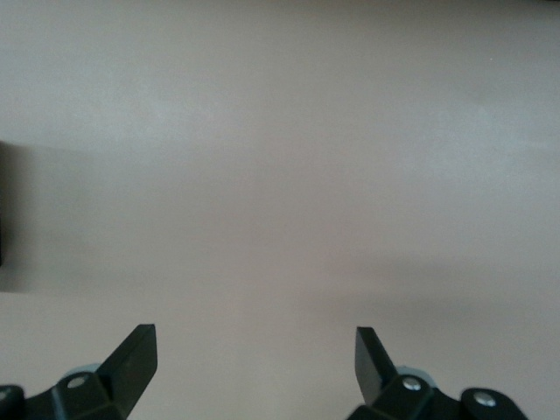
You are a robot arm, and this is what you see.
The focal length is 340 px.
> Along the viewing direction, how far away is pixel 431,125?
around 55.3 centimeters
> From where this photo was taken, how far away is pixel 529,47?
around 54.1 centimeters
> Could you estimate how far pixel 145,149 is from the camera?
around 55.6 centimeters
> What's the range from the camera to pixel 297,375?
around 59.7 centimeters
